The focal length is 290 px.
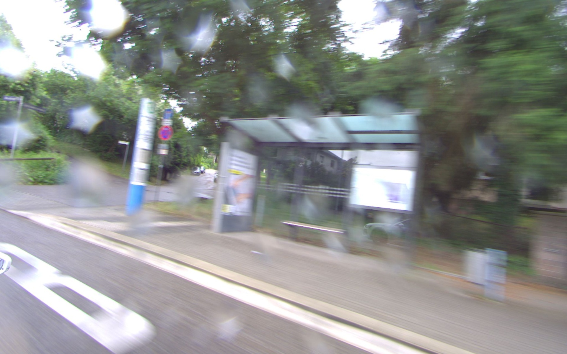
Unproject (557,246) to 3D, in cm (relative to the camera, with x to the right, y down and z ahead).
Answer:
(639, 138, 682)

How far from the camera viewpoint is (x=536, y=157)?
188 inches

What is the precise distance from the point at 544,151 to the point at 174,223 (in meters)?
8.49

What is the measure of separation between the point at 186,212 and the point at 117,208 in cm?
226

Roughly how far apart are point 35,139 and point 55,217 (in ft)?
42.8

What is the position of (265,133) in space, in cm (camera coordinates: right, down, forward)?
(-55, -139, 817)

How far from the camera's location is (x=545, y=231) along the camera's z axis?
7004 millimetres

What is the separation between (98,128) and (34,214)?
1911 centimetres

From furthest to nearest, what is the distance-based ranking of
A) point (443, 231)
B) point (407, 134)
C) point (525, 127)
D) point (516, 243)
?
point (443, 231) → point (516, 243) → point (407, 134) → point (525, 127)

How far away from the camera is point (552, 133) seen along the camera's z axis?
16.3ft

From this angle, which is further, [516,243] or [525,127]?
[516,243]

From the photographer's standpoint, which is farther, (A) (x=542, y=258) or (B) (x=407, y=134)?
(A) (x=542, y=258)

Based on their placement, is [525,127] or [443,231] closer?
[525,127]

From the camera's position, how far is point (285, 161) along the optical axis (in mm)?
17577

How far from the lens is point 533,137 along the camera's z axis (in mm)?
5066

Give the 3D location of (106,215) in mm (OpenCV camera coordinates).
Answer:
(-4965, 828, 8125)

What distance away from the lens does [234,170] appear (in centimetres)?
786

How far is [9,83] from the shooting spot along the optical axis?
551 inches

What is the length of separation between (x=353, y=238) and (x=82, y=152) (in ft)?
86.7

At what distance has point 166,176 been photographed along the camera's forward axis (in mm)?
36384

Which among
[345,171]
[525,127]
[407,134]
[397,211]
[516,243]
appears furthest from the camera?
[345,171]

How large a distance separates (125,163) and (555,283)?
28.8 metres

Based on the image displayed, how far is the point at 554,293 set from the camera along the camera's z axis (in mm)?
6214
